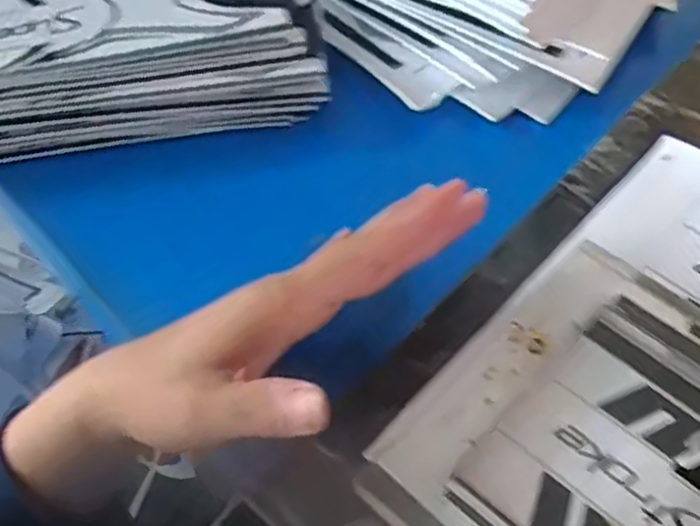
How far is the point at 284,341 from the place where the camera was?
0.892ft

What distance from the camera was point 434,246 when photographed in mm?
295

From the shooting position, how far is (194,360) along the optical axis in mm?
255

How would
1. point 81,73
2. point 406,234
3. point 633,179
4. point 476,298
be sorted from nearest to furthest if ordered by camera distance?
point 406,234 → point 476,298 → point 633,179 → point 81,73

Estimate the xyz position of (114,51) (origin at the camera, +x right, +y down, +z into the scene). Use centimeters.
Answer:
(-13.9, -12.3, 42.2)

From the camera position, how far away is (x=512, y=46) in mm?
417

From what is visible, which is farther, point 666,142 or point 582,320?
point 666,142

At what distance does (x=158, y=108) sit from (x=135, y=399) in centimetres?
20.0

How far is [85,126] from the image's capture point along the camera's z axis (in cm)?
41.2

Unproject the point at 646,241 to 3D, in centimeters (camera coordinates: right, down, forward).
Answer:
(13.9, -0.9, 32.9)

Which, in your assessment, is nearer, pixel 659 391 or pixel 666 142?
pixel 659 391

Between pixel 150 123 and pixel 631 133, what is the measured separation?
26.8cm

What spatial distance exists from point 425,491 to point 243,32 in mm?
283

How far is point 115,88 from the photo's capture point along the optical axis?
1.327ft

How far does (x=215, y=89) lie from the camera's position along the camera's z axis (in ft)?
1.334

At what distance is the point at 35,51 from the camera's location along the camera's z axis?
408 mm

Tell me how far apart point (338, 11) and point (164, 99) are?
0.128 m

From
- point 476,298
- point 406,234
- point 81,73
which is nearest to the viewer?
point 406,234

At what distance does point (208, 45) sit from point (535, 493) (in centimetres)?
30.2

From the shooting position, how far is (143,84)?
40.6 centimetres

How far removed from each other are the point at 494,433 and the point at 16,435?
0.214 m

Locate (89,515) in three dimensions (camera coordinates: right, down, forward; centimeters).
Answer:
(-13.5, 13.0, 34.6)

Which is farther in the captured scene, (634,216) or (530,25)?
(530,25)
